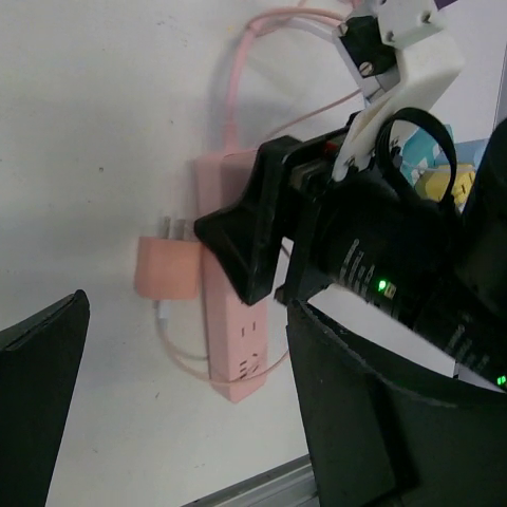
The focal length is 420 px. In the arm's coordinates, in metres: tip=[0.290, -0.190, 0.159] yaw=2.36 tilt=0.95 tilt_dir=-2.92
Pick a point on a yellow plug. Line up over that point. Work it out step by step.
Yellow plug: at (431, 185)
Where the gripper would land: (57, 259)
Gap right in the image ≈ 0.371 m
Gap up in the image ≈ 0.060 m
Image right, in the arm's axes = (cos(yaw), sin(yaw)) = (cos(2.36), sin(2.36)) = (-0.710, 0.704)
Image up, in the arm's axes = (-sin(yaw), cos(yaw)) = (-0.704, -0.710)
Move = gap right × image right + gap up × image up = 0.371 × (-0.710, 0.704) + 0.060 × (-0.704, -0.710) = (-0.306, 0.219) m
New position = tip + move = (0.290, -0.190) + (-0.306, 0.219) = (-0.016, 0.029) m
Distance to move = √((-0.306)² + 0.219²) = 0.376 m
Lined up before the move (within 0.02 m)? 0.376 ≥ 0.02, so no
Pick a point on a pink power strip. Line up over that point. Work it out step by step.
Pink power strip: at (237, 324)
Where the gripper would land: (57, 259)
Gap right in the image ≈ 0.128 m
Gap up in the image ≈ -0.057 m
Image right, in the arm's axes = (cos(yaw), sin(yaw)) = (cos(2.36), sin(2.36)) = (-0.710, 0.704)
Image up, in the arm's axes = (-sin(yaw), cos(yaw)) = (-0.704, -0.710)
Move = gap right × image right + gap up × image up = 0.128 × (-0.710, 0.704) + (-0.057) × (-0.704, -0.710) = (-0.051, 0.131) m
New position = tip + move = (0.290, -0.190) + (-0.051, 0.131) = (0.239, -0.059) m
Distance to move = √((-0.051)² + 0.131²) = 0.141 m
Lined up before the move (within 0.02 m)? 0.141 ≥ 0.02, so no
